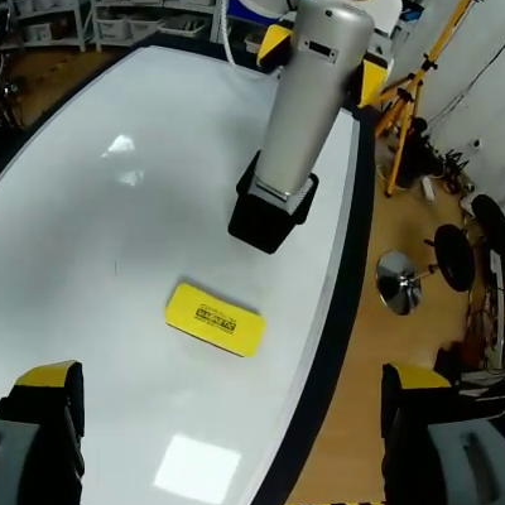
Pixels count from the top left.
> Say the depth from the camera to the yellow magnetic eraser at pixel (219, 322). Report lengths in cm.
28.4 cm
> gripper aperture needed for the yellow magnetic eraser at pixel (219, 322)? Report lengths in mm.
48 mm
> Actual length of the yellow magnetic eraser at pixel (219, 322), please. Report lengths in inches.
4.3 in
